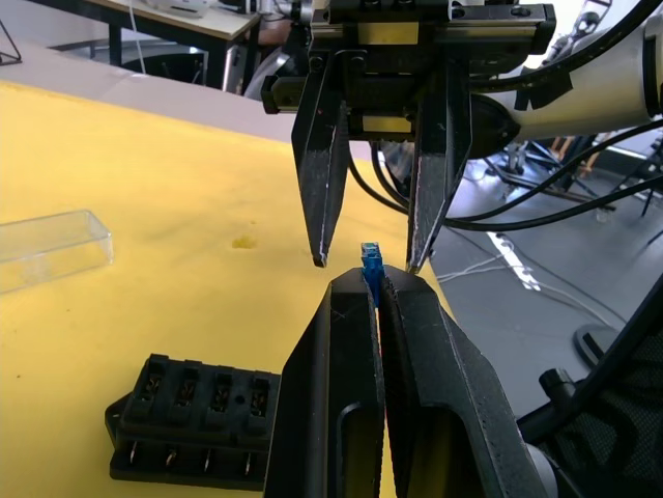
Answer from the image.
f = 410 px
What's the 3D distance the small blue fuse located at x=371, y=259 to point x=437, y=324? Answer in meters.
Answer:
0.032 m
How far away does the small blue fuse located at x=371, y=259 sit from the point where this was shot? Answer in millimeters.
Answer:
99 mm
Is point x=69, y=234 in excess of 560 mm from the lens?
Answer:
no
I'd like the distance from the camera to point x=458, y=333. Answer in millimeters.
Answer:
69 mm
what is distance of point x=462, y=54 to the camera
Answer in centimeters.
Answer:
13.6 cm
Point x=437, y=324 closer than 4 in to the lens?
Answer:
yes
